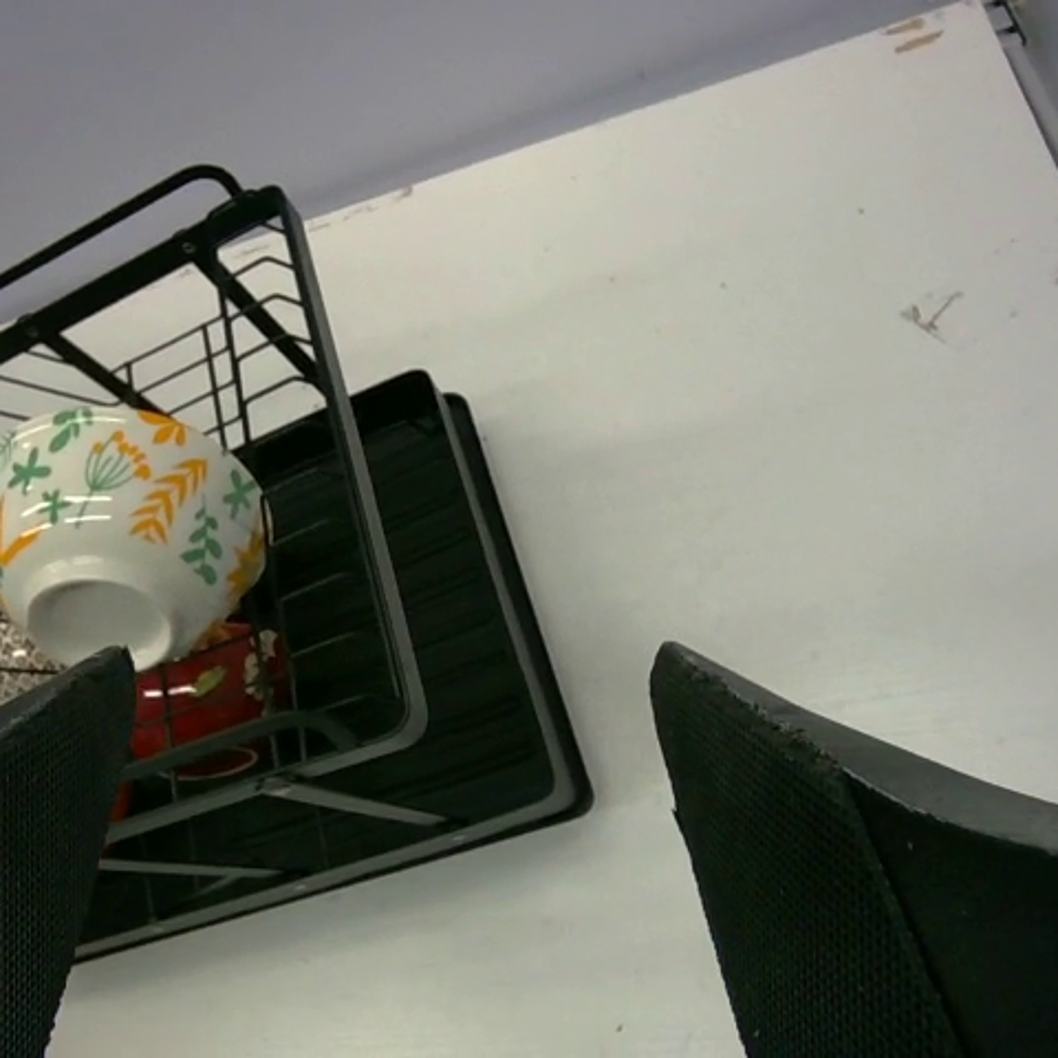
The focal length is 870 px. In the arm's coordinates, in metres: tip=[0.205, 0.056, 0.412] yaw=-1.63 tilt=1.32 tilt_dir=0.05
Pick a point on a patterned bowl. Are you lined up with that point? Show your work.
Patterned bowl: at (122, 527)
Spot straight below the gripper: (681, 845)
Offset right in the picture ≈ -0.138 m
Offset up in the picture ≈ 0.082 m
Picture right, in the arm's axes = (cos(yaw), sin(yaw)) = (cos(-1.63), sin(-1.63)) = (-0.059, -0.998)
Picture up, in the arm's axes = (-sin(yaw), cos(yaw)) = (0.998, -0.059)
Move = offset right * picture right + offset up * picture up = -0.138 * (-0.059, -0.998) + 0.082 * (0.998, -0.059) = (0.090, 0.133) m
New position = tip + move = (0.205, 0.056) + (0.090, 0.133) = (0.295, 0.189) m
Distance to move = sqrt(0.090^2 + 0.133^2) = 0.161 m
Lined up (within 0.02 m)? 0.161 >= 0.02, so no
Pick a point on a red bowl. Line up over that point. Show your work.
Red bowl: at (199, 695)
Spot straight below the gripper: (681, 845)
Offset right in the picture ≈ -0.233 m
Offset up in the picture ≈ 0.075 m
Picture right, in the arm's axes = (cos(yaw), sin(yaw)) = (cos(-1.63), sin(-1.63)) = (-0.059, -0.998)
Picture up, in the arm's axes = (-sin(yaw), cos(yaw)) = (0.998, -0.059)
Move = offset right * picture right + offset up * picture up = -0.233 * (-0.059, -0.998) + 0.075 * (0.998, -0.059) = (0.089, 0.228) m
New position = tip + move = (0.205, 0.056) + (0.089, 0.228) = (0.294, 0.284) m
Distance to move = sqrt(0.089^2 + 0.228^2) = 0.245 m
Lined up to begin with (within 0.02 m)? 0.245 >= 0.02, so no
